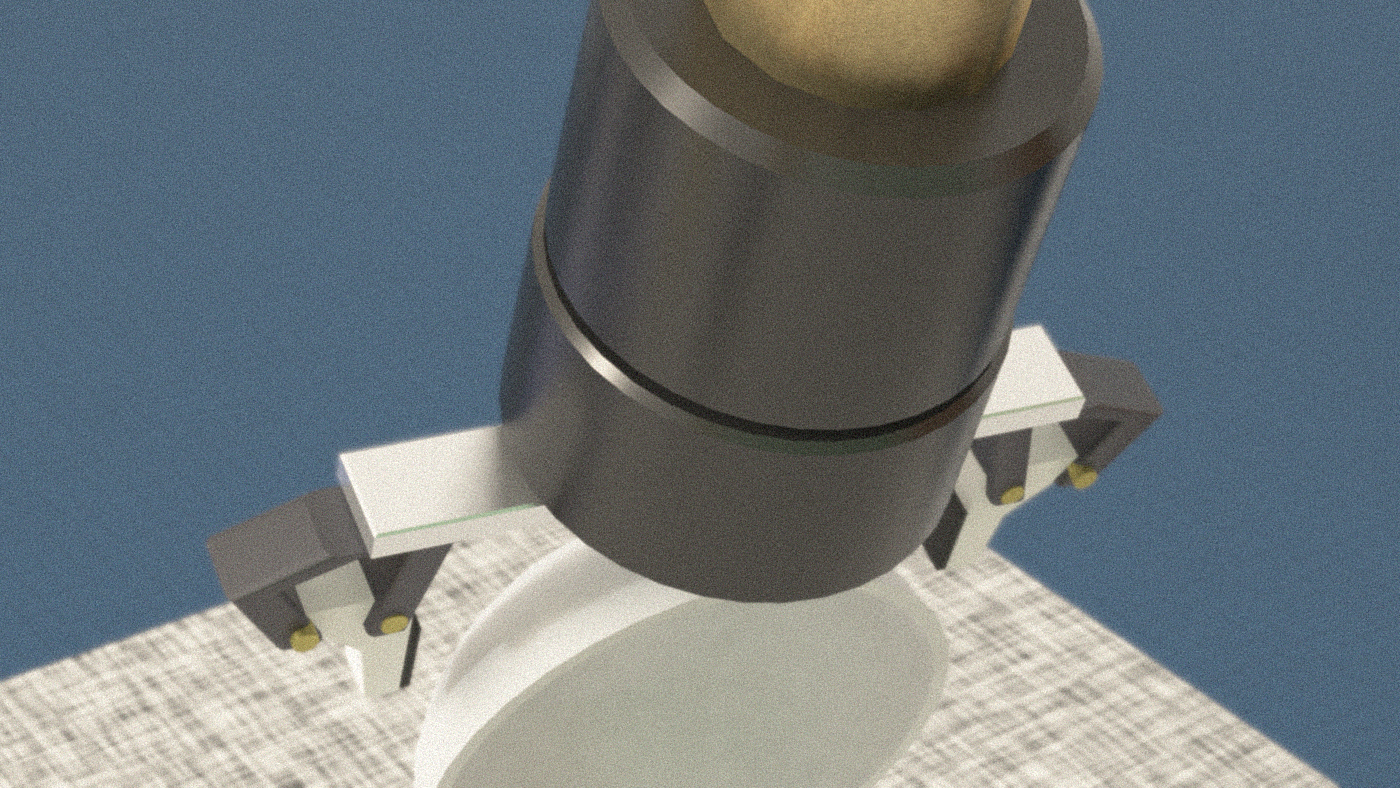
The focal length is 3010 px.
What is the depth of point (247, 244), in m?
2.729
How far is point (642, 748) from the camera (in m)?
0.579
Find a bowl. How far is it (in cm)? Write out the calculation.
Position in the image: (680, 685)
Edge pixels: (448, 663), (948, 663)
Span in the image = 948 - 448 = 500 px
Physical span ≈ 9.3 cm
Distance = focal length · physical span / span in the image = 3010 · 9.3 / 500 = 56.0 cm
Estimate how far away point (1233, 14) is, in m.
3.204
